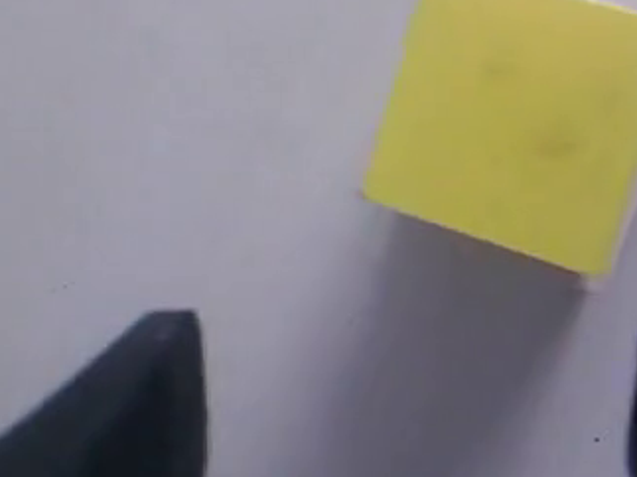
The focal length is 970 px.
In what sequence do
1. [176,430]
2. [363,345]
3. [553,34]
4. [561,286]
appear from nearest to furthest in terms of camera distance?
[176,430], [553,34], [561,286], [363,345]

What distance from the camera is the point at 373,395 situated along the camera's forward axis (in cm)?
38.4

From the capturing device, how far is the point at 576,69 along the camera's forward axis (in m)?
0.209

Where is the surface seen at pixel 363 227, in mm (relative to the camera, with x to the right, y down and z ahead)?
(17, -4, 376)

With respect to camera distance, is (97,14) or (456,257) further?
(97,14)

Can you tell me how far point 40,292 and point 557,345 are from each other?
21.2cm

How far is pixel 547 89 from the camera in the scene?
212 millimetres

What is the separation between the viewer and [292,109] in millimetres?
378

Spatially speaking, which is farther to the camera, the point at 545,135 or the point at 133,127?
the point at 133,127

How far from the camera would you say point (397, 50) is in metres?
0.361

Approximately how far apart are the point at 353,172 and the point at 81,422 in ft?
0.940

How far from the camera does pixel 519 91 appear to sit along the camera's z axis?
21.4 cm

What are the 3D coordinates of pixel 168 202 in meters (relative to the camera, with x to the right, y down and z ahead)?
(-0.060, -0.015, 0.399)

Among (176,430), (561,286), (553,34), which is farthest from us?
(561,286)

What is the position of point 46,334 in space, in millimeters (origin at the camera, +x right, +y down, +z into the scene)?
(-111, 38, 423)

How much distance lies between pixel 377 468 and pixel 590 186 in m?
0.204

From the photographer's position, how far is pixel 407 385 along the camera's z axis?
0.379 m

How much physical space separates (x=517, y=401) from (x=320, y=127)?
128 millimetres

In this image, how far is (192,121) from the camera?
39.1 centimetres

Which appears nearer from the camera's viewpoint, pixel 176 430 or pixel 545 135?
pixel 176 430

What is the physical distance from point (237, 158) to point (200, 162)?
0.052ft

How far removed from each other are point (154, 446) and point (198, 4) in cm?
30.4

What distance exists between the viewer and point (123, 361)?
10.4cm
